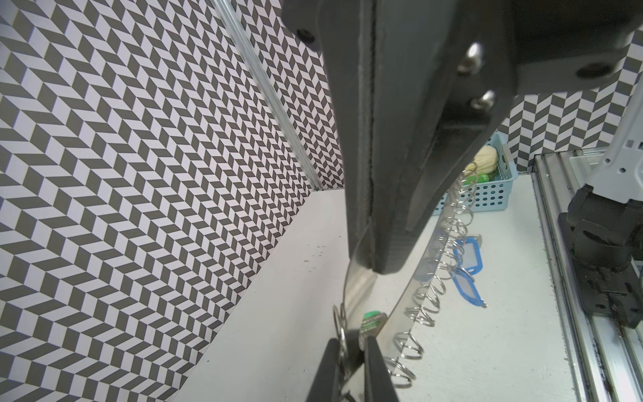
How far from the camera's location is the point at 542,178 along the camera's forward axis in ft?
1.670

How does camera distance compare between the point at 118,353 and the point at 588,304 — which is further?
the point at 118,353

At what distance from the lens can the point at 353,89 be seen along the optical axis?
0.061 meters

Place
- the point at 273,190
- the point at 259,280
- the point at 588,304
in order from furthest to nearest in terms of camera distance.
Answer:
the point at 273,190 → the point at 259,280 → the point at 588,304

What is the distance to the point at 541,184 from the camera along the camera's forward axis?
50.7 centimetres

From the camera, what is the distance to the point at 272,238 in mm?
716

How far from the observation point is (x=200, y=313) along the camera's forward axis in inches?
21.31

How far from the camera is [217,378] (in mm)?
479

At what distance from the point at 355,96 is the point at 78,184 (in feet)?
1.784

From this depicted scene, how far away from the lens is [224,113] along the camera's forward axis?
0.571m

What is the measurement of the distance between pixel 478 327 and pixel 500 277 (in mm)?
99

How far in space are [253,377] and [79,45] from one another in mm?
618

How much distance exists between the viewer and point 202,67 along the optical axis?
1.715 feet

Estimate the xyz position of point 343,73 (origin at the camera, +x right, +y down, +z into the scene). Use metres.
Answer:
(0.001, -0.037, 0.062)

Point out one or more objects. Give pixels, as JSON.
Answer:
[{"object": "key ring", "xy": [468, 287]}, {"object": "green-tagged key", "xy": [374, 318]}]

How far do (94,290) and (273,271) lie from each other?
347 mm

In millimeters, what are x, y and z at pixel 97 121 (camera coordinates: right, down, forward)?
(-420, -153, 388)

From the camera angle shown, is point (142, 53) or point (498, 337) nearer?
point (498, 337)
